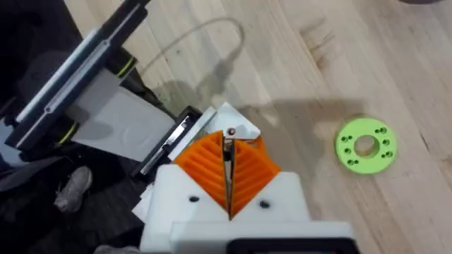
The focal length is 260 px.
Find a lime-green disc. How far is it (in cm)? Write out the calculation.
Location: (371, 163)
Edge pixels: (366, 118), (366, 173)
Apparent span = 173 - 118 = 55 px
Real span: about 8.7 cm
Depth = focal length * real span / apparent span = 260 * 8.7 / 55 = 41.1 cm
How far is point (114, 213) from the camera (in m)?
1.58
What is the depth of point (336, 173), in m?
0.43
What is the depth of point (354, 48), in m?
0.41
